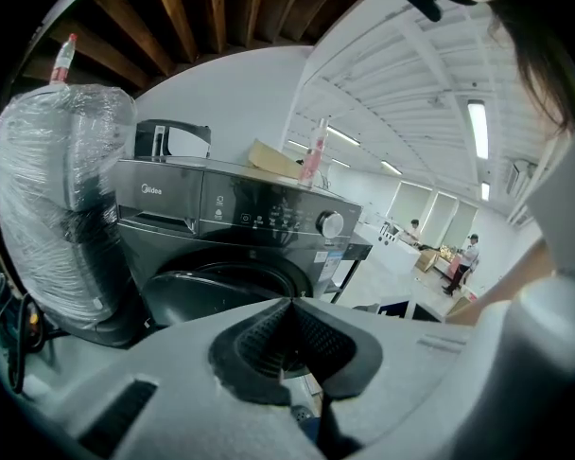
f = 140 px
Q1. How much further away from here is point (294, 128) than the washing machine at (235, 212) (m)? No need to be exact. Leave out the unit.
A1. 3.8

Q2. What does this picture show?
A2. It shows a wide-angle view from a gripper facing a dark washing machine in a large, white-walled workspace.

Q3. Point (364, 188) is how far from the camera (m)? No need to be exact. Leave out the unit.
A3. 5.6

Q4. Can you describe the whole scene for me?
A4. A dark front-loading washing machine stands in front of a robot's gripper, with a bottle and a few other items on top of it. To the left is a stack wrapped in clear plastic with another bottle on it. Behind, a bright white room with ceiling lights stretches back to where people are near some boxes and tables.

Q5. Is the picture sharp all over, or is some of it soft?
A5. Somewhat soft, especially in the background.

